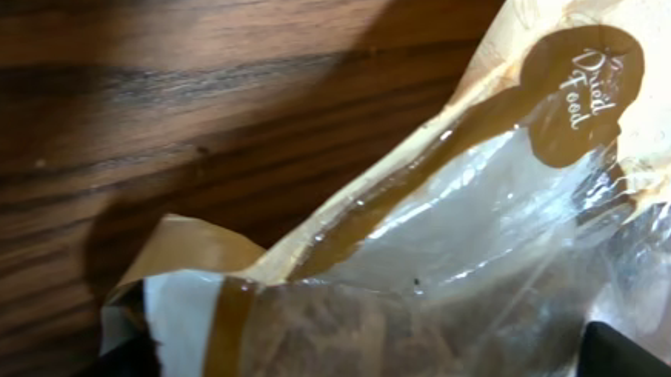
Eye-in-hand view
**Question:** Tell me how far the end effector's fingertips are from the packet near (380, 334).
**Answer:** I estimate 1.2 cm.

